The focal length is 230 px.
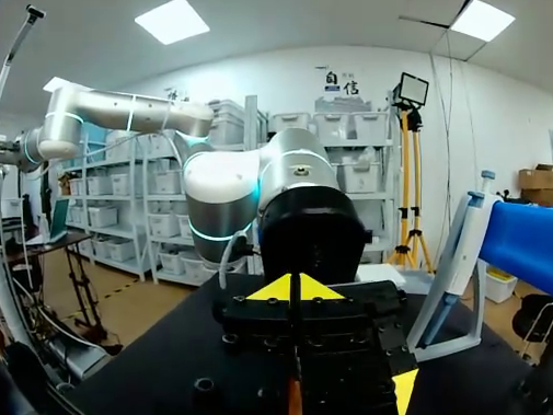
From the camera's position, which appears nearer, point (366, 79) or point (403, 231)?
point (403, 231)

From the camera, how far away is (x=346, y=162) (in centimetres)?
164.9

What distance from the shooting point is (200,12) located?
4.811 feet

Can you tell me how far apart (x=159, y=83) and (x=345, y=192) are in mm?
2806

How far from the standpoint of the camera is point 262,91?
2306 millimetres

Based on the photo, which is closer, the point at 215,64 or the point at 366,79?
the point at 366,79

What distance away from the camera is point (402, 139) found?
1.604m

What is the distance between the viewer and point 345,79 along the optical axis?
211.9 centimetres

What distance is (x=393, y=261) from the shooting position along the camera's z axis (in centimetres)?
157.6

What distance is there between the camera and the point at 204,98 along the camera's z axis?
8.015 feet

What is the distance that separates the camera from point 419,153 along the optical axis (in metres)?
2.041

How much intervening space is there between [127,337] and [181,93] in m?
2.693

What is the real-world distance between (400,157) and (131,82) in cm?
365.3

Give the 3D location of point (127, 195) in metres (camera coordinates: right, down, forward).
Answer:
(-1.658, -0.104, 2.178)

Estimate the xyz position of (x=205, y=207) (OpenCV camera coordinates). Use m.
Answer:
(-0.090, 0.001, 0.284)

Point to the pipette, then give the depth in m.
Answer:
(457, 253), 0.193 m

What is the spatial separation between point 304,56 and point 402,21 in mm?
1165

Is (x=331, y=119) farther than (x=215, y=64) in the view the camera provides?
No
